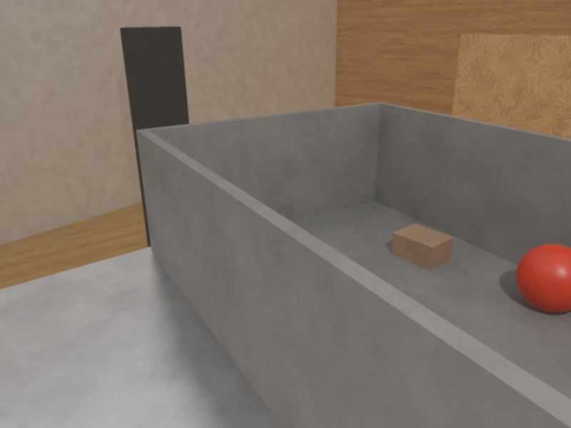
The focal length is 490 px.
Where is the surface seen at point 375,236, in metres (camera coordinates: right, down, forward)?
(0.130, 0.033, 0.712)

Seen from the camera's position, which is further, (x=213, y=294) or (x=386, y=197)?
(x=386, y=197)

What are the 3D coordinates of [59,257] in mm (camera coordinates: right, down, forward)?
(-1097, 210, 2381)

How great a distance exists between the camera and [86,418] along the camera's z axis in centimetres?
39.5

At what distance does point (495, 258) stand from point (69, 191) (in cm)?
256.3

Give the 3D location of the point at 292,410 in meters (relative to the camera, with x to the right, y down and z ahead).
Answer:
(0.005, 0.145, 0.362)

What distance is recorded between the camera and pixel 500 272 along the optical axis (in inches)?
23.90

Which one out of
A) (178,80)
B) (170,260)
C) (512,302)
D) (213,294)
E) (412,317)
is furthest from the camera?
(178,80)

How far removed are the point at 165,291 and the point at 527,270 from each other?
0.401 meters

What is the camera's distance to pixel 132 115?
5.924ft

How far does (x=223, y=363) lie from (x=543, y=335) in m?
0.315

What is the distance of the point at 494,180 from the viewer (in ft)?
2.062

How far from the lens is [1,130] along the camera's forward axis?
2397 millimetres

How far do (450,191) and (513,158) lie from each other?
0.371ft

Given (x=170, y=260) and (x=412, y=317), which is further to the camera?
(x=170, y=260)

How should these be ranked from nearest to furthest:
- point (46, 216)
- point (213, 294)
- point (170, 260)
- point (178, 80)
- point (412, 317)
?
1. point (412, 317)
2. point (213, 294)
3. point (170, 260)
4. point (178, 80)
5. point (46, 216)

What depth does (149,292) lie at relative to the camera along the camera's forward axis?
0.578 meters

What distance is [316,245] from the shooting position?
295mm

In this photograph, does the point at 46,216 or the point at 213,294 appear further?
the point at 46,216

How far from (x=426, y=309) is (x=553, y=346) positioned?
0.317m

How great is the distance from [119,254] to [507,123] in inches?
76.34

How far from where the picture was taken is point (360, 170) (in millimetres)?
812

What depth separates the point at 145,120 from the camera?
178.2 cm
